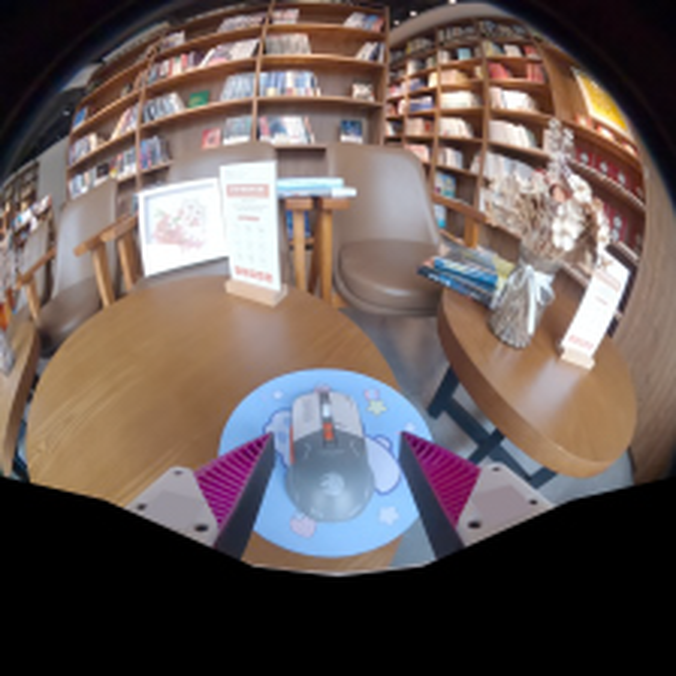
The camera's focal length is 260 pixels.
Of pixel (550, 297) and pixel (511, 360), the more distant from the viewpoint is pixel (511, 360).
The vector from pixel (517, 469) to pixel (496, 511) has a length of 0.810 m.
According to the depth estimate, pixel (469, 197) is 2.241 m from the camera.
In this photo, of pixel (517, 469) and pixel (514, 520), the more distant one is pixel (517, 469).
